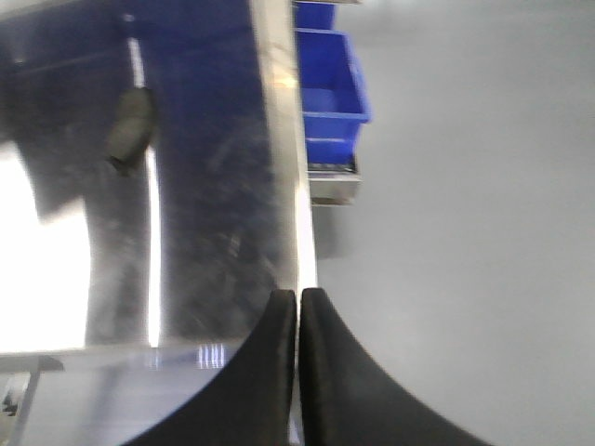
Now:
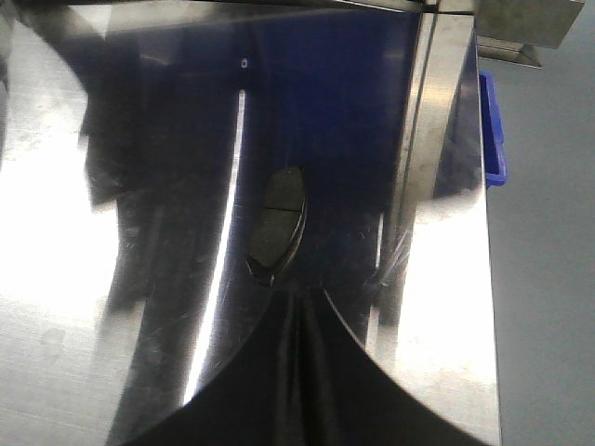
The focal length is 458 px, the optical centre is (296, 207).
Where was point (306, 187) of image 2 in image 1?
[154, 103]
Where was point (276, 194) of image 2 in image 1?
[126, 108]
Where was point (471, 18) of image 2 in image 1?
out of view
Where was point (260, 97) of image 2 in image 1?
[109, 45]
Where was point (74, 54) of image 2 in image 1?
out of view
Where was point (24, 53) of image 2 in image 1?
out of view
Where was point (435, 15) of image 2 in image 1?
out of view
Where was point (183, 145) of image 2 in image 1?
[42, 90]
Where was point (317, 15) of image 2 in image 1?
out of view
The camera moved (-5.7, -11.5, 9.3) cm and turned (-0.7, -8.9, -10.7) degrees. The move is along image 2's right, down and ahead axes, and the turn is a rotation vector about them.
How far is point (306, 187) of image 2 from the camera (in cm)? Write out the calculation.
Match in image 1: (154, 103)
Lens distortion: small
Without the rotation = (154, 103) rotated by (0.7, 8.9, 10.7) degrees = (250, 83)
Shift in y = 83 - 187 = -104 px
Pixels from centre = 83 - 207 = -124 px
Depth = (focal length × move down - pixels from centre × move ahead) / shift = (458 × (-11.5) - (-124) × 9.3) / (-104) = (-5267 - (-1153.2)) / (-104) = -4113.8 / (-104) = 39.6 cm
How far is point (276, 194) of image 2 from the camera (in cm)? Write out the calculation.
Match in image 1: (126, 108)
Lens distortion: small
Without the rotation = (126, 108) rotated by (0.7, 8.9, 10.7) degrees = (223, 84)
Shift in y = 84 - 194 = -110 px
Pixels from centre = 84 - 207 = -123 px
Depth = (focal length × move down - pixels from centre × move ahead) / shift = (458 × (-11.5) - (-123) × 9.3) / (-110) = (-5267 - (-1143.9)) / (-110) = -4123.1 / (-110) = 37.5 cm
